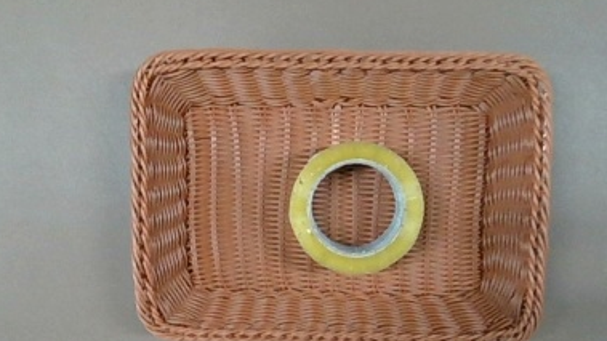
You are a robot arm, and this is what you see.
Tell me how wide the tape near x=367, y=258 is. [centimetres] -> I'd estimate 11.4 centimetres.
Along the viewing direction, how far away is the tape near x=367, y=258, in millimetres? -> Roughly 540 millimetres.
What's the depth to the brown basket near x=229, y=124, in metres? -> 0.570 metres.
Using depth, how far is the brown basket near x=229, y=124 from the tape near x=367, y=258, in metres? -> I get 0.176 metres.
